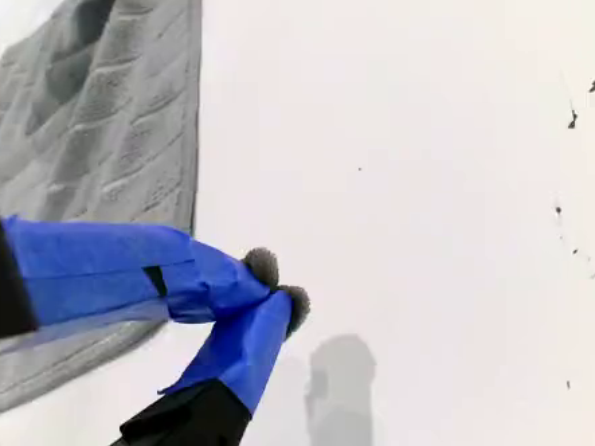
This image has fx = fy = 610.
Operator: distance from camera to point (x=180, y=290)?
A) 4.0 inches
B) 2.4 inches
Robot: A
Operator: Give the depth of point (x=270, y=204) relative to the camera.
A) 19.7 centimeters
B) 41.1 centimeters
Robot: A
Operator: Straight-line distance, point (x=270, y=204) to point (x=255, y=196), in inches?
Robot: 0.4 inches
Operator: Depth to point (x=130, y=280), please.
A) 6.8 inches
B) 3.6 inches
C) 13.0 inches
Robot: B
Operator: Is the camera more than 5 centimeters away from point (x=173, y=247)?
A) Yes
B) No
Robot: A
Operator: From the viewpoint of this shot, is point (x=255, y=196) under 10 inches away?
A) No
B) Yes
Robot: B
